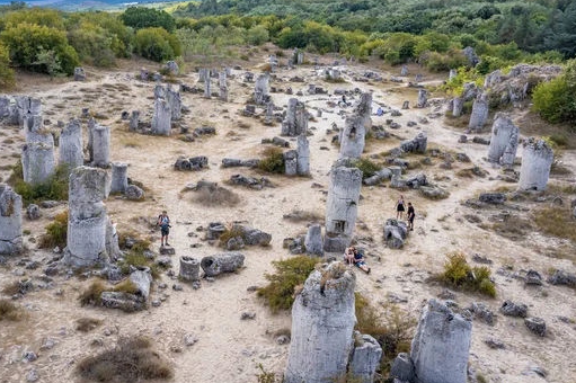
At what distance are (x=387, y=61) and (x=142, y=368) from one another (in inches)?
1955

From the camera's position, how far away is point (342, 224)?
1551 centimetres

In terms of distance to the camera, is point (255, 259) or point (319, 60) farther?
point (319, 60)

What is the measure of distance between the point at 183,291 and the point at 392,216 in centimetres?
835

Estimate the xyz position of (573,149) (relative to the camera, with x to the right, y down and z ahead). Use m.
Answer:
(14.40, -2.14, 26.20)

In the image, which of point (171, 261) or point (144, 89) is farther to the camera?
point (144, 89)

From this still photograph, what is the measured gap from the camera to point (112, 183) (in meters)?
18.5

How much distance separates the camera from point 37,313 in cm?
1119

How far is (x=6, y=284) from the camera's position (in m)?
12.1

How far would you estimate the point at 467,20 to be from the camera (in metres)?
66.2

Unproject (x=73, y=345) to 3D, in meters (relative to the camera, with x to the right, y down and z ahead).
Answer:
(-4.24, 3.04, 10.26)

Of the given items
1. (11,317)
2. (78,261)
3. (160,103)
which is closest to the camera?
(11,317)

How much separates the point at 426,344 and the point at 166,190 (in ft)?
41.9

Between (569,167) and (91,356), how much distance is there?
2219 centimetres

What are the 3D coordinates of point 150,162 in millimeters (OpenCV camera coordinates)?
(-5969, -1248, 22489)

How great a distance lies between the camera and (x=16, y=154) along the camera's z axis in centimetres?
2161

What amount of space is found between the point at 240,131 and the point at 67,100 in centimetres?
1071

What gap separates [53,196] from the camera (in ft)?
56.5

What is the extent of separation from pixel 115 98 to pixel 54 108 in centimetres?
432

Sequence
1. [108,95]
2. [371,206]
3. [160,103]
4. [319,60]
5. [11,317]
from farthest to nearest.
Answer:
[319,60] > [108,95] > [160,103] > [371,206] > [11,317]

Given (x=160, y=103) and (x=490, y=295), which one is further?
(x=160, y=103)

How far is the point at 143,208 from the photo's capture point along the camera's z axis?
1750 centimetres

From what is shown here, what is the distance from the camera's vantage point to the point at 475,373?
998cm
